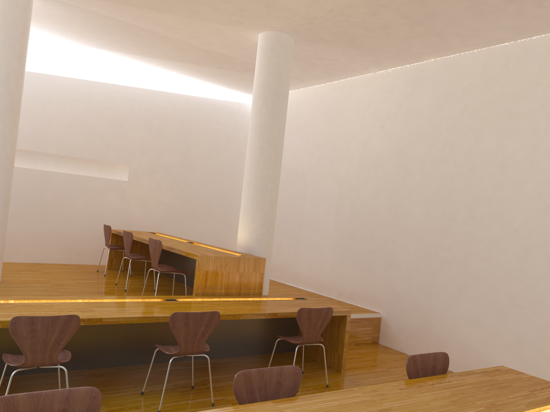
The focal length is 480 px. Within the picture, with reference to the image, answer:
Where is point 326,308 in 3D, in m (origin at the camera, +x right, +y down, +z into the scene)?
(0.44, 0.88, 4.07)

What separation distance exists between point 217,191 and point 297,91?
2296 mm

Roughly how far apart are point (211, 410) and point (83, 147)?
248 inches

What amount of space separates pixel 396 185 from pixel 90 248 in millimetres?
4760

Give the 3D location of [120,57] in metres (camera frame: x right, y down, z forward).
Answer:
(-2.36, -2.27, 7.27)

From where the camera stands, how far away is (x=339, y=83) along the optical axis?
7.02 m

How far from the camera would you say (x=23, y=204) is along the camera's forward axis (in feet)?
22.8

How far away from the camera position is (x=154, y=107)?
7953 mm

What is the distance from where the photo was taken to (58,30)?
20.9 feet

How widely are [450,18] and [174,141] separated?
5.03 metres

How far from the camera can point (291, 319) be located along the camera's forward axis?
16.7 feet

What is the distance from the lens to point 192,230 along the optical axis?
841cm

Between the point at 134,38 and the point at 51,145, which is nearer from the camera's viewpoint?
the point at 134,38

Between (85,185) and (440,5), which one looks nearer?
(440,5)

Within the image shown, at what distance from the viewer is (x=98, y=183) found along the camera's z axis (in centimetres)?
751

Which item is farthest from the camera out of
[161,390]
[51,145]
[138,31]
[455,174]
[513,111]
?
[51,145]

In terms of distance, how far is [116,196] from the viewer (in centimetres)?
767

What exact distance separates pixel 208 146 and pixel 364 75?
3200 millimetres

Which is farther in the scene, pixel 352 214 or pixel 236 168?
pixel 236 168

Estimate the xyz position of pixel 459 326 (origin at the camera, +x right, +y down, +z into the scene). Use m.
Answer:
(1.93, 1.27, 4.99)

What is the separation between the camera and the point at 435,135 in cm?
549

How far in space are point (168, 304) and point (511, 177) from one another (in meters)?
3.46

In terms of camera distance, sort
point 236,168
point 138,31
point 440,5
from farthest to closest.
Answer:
point 236,168 > point 138,31 > point 440,5
